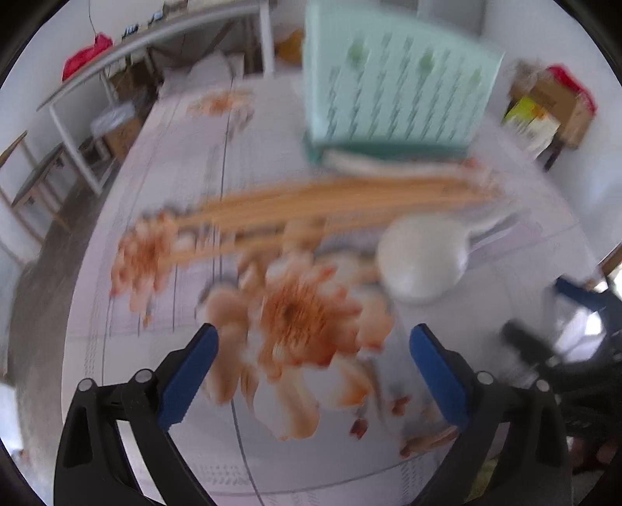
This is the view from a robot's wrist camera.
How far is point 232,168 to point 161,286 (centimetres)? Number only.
12.0
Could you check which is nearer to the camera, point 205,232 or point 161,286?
point 161,286
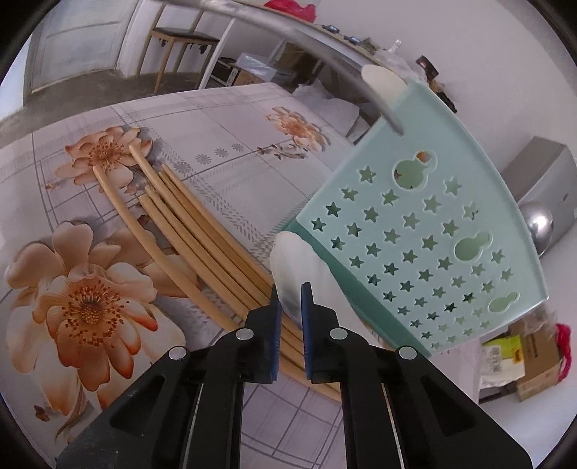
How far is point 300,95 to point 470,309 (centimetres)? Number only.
133.5
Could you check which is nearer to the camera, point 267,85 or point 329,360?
point 329,360
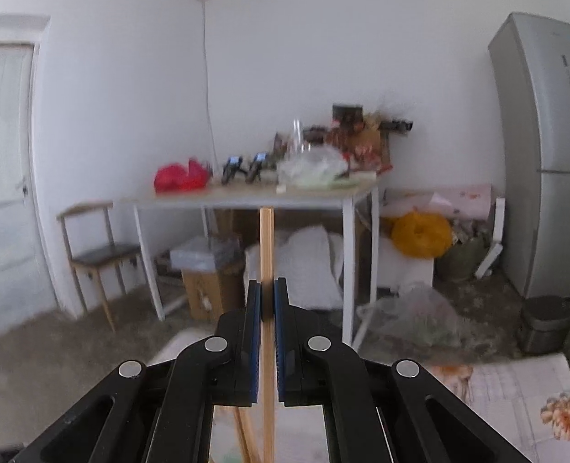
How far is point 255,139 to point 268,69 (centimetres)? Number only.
61.4
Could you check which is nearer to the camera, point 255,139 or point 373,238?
point 373,238
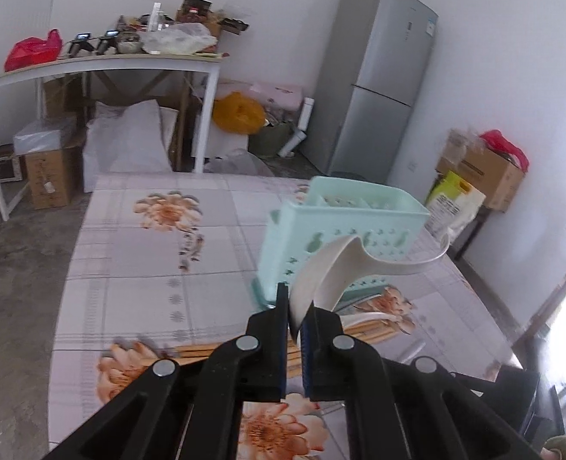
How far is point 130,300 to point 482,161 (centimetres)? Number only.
152.4
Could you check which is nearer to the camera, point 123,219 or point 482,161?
point 123,219
